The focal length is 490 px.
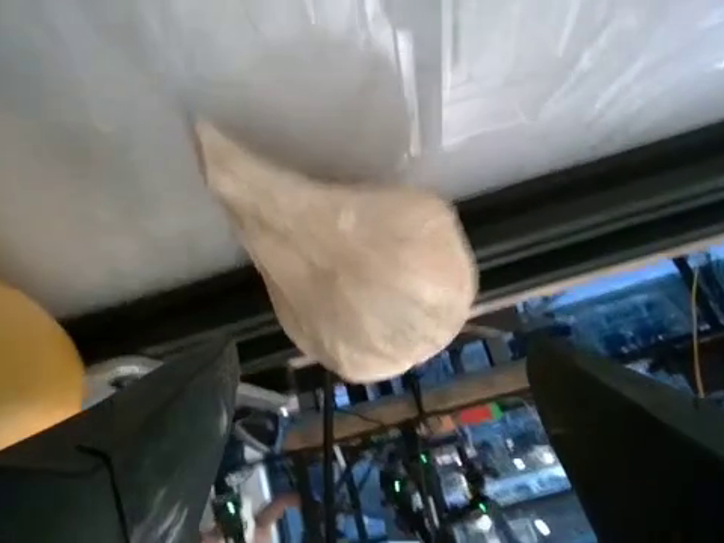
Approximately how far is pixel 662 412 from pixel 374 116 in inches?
3.37

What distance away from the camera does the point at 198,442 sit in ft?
0.272

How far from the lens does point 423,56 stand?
0.108 meters

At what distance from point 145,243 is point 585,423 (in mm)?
119

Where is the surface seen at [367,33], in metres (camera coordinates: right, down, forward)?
(0.001, -0.047, 0.098)

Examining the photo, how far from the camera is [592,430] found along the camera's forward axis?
85 millimetres

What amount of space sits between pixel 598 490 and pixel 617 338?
3789 mm

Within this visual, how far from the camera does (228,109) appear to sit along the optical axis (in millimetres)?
104

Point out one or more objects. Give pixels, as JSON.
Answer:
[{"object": "pale garlic bulb", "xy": [355, 279]}]

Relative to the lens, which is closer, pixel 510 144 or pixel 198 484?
pixel 198 484

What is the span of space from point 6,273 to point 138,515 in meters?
0.101

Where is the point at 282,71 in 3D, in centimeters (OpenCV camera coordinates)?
(-1.6, -4.1, 9.9)

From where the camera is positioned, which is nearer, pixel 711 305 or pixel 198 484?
pixel 198 484

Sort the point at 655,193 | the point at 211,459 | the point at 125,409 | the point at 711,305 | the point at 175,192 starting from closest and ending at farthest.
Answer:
the point at 125,409
the point at 211,459
the point at 175,192
the point at 655,193
the point at 711,305

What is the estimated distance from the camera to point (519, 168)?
167 millimetres

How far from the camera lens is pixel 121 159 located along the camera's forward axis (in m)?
0.107

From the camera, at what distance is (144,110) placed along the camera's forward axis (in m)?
0.097

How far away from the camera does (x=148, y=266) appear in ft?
0.489
